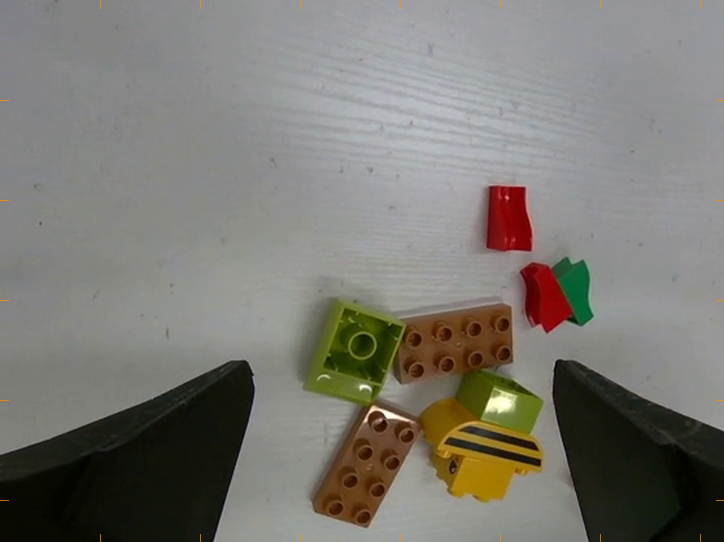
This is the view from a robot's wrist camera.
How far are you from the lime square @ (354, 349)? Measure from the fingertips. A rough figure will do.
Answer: 3 inches
